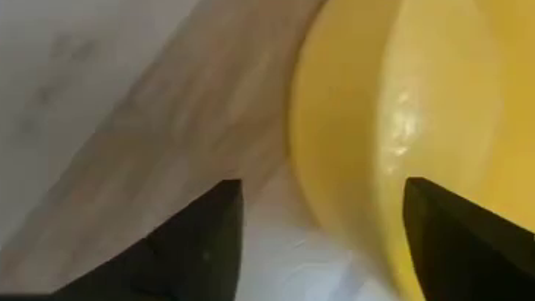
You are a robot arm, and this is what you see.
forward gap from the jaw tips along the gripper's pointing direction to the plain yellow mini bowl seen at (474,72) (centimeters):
7.2
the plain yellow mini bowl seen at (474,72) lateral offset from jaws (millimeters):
right by 59
